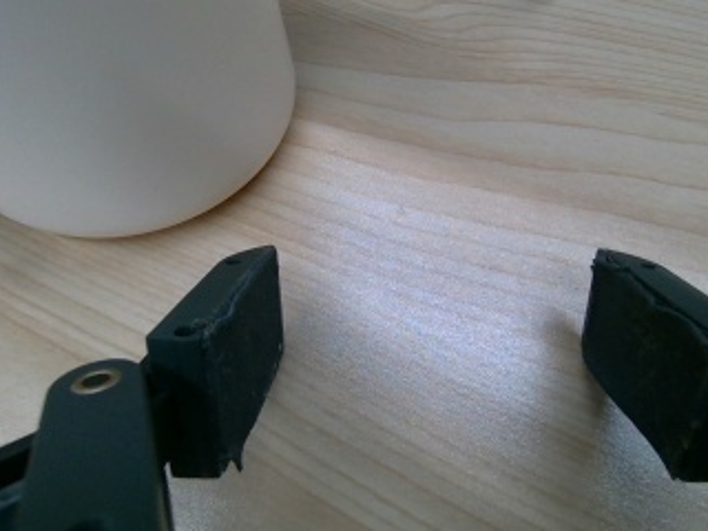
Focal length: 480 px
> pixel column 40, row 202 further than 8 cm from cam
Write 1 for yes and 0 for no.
1
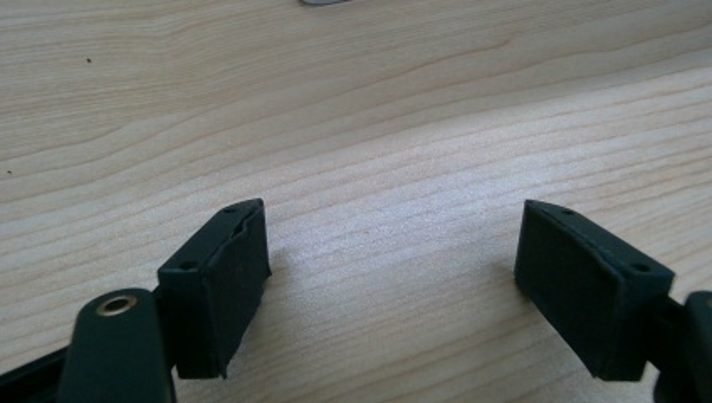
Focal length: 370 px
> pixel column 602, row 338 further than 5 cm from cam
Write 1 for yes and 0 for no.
1
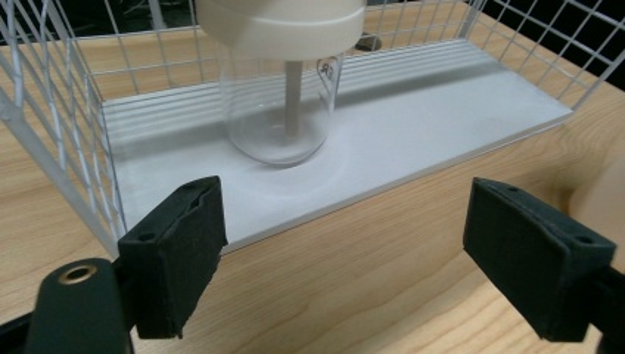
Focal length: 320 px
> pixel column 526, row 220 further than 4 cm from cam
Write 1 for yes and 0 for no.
1
